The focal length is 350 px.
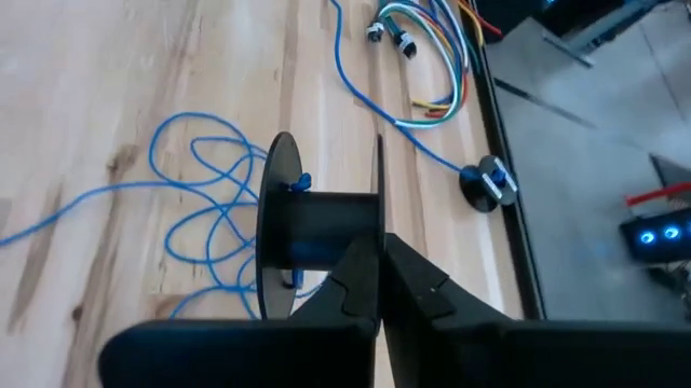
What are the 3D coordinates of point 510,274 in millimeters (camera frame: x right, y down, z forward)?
(208, 105, 433)

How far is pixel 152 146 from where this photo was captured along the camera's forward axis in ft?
0.93

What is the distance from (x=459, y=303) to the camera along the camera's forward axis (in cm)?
6.3

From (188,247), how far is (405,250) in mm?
229

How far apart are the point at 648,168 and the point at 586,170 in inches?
39.27

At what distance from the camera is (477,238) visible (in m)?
0.43

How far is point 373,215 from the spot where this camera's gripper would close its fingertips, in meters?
0.02

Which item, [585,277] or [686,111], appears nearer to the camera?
[585,277]

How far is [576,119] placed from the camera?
99.63 inches

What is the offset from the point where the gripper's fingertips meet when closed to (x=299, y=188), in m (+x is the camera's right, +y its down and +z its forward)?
(-0.028, -0.020, 0.024)

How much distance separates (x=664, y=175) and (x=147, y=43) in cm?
390.4

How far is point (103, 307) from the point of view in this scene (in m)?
0.23

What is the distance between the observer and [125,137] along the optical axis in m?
0.28

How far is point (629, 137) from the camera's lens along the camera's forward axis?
2.88m

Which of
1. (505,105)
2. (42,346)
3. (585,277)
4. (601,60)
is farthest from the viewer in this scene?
(601,60)

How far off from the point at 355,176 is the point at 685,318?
3051 mm

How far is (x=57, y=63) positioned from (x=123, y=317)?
0.674 ft

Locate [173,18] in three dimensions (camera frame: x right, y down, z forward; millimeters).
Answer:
(-166, -167, 335)

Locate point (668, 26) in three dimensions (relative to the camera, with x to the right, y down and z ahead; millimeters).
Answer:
(4285, -2170, 4560)

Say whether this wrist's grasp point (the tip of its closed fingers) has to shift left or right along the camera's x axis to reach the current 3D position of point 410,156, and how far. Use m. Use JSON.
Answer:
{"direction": "right", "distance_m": 0.070}

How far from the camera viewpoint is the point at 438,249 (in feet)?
1.28

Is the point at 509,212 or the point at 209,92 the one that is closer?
the point at 209,92

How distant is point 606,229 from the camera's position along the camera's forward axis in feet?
7.19

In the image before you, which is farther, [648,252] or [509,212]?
[648,252]

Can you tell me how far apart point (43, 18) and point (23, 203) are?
15.7cm

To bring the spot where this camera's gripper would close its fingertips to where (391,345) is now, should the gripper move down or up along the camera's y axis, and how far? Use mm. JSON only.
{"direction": "down", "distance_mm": 20}

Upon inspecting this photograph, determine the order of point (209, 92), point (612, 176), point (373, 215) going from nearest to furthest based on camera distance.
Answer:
1. point (373, 215)
2. point (209, 92)
3. point (612, 176)
